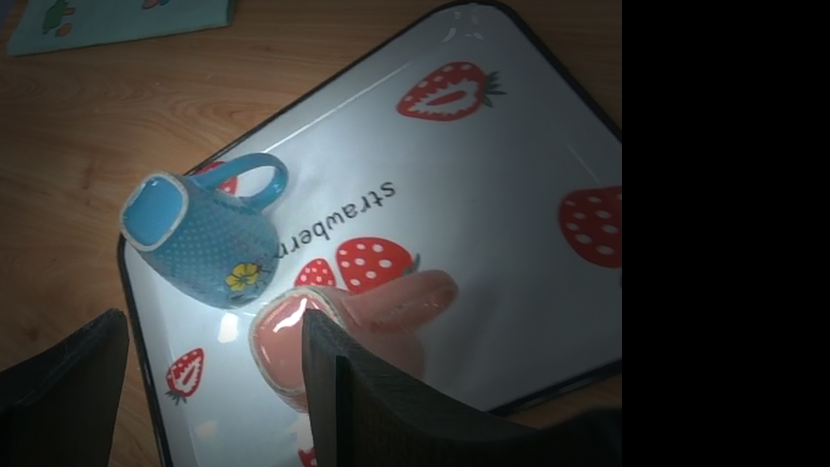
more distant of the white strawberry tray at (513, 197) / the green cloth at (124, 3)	the green cloth
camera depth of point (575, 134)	34.2 centimeters
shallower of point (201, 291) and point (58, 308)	point (201, 291)
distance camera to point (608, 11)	36.7 centimeters
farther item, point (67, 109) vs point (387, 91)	point (67, 109)
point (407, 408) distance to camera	8.0 centimeters
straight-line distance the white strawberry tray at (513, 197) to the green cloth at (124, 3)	47.4 centimeters
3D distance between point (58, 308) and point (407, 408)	47.3 centimeters
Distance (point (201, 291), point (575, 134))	25.5 centimeters
